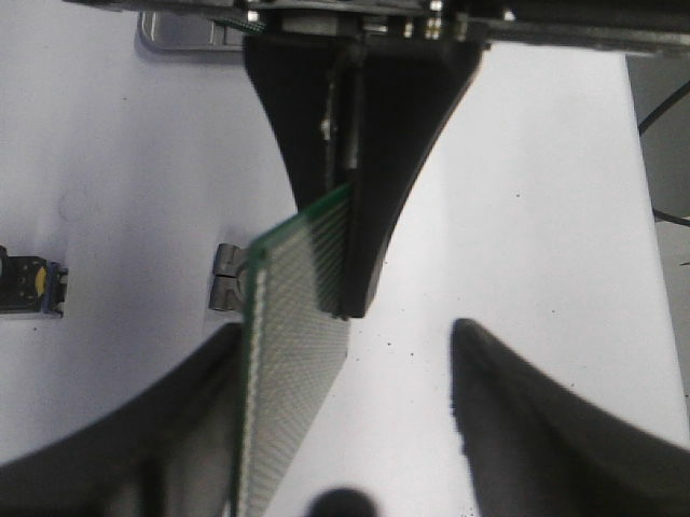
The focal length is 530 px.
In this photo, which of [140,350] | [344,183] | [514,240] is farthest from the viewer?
[514,240]

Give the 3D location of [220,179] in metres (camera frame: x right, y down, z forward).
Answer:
(-0.078, -0.034, 0.329)

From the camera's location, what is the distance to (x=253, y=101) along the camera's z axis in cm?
34.4

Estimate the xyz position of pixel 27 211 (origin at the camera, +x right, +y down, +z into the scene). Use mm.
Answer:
(-192, -14, 321)

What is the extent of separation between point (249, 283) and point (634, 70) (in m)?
0.407

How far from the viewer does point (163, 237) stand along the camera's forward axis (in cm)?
31.8

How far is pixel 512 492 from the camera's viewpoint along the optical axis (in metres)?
0.082

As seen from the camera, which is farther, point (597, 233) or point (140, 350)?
point (597, 233)

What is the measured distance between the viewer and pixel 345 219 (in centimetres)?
12.6

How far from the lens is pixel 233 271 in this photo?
301 mm

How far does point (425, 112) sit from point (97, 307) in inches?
10.25

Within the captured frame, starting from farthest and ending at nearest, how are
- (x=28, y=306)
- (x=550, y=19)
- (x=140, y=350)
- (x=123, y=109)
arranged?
(x=123, y=109), (x=140, y=350), (x=28, y=306), (x=550, y=19)

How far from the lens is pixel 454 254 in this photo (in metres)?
0.317

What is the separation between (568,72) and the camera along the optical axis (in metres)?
0.352

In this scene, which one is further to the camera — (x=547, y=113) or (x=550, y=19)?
(x=547, y=113)

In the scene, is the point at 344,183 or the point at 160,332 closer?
the point at 344,183

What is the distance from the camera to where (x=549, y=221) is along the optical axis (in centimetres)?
32.3

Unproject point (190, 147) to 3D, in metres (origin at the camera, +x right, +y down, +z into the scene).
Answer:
(-0.098, -0.055, 0.335)

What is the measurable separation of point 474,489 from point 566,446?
0.132 ft

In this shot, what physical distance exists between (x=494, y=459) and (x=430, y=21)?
3.13 inches

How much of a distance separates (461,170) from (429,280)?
74mm

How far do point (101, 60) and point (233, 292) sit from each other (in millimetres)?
184

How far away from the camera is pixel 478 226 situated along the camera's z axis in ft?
1.056
